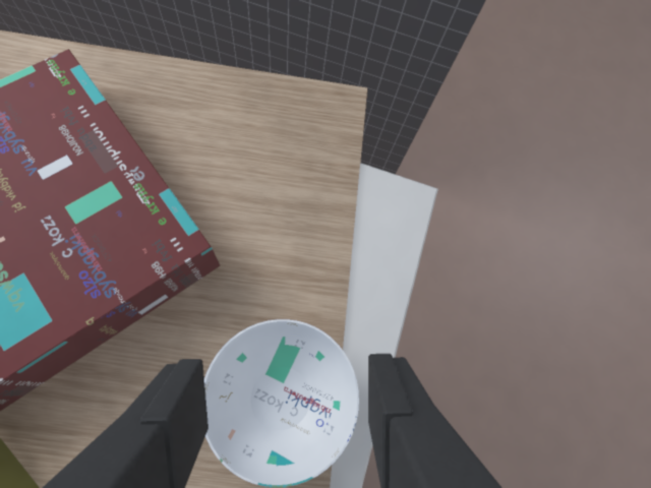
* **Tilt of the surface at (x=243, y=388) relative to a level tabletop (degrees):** 34
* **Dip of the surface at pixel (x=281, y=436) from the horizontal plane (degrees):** 33
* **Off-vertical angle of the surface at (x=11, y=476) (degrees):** 0
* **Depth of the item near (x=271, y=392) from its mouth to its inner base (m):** 0.04
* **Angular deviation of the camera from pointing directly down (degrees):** 20
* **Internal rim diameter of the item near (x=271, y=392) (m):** 0.11
